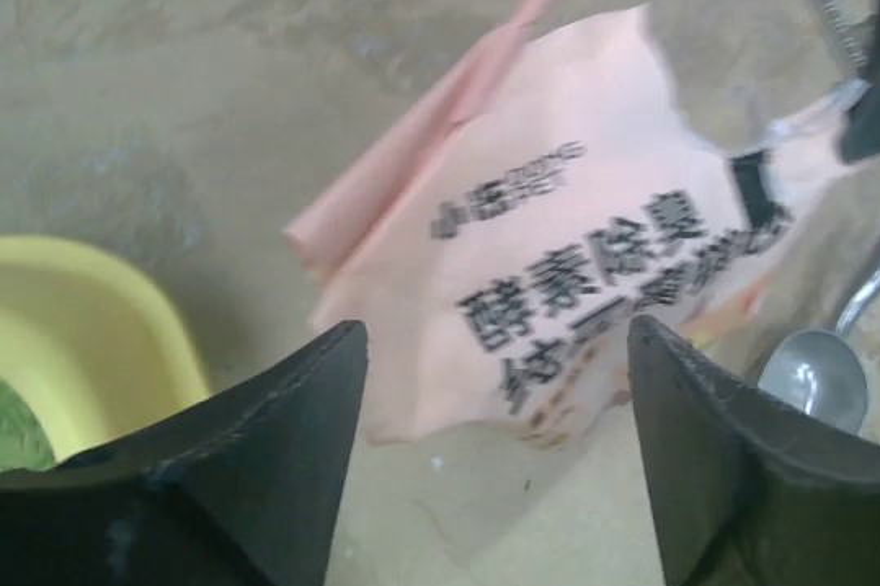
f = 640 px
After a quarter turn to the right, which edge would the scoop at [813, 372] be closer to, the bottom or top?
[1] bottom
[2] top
[1] bottom
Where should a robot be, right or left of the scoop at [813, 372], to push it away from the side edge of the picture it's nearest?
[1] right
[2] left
[1] right
